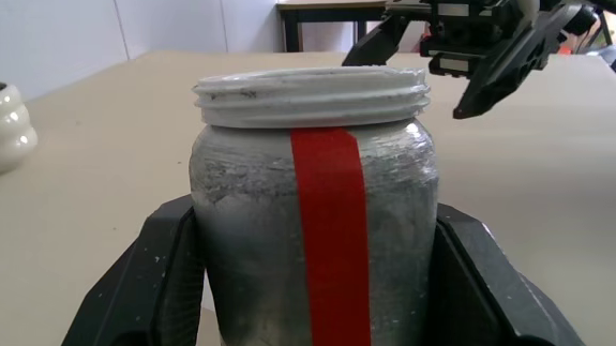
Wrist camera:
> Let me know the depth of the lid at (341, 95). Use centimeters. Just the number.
6.8
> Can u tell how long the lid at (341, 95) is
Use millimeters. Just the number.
41
